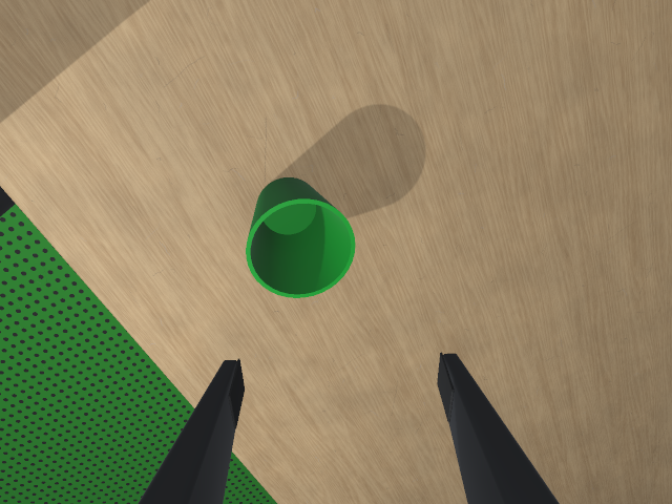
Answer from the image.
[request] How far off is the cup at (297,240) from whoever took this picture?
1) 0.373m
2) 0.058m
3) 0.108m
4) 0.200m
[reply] 1) 0.373m
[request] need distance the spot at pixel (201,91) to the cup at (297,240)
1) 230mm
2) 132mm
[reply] 2) 132mm
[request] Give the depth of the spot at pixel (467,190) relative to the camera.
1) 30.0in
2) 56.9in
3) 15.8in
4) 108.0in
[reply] 3) 15.8in
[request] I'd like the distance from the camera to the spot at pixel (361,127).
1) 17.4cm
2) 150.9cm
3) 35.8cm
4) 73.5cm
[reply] 3) 35.8cm
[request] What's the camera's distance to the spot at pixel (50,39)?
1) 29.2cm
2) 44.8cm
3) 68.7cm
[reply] 1) 29.2cm
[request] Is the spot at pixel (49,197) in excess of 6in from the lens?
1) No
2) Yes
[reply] 2) Yes
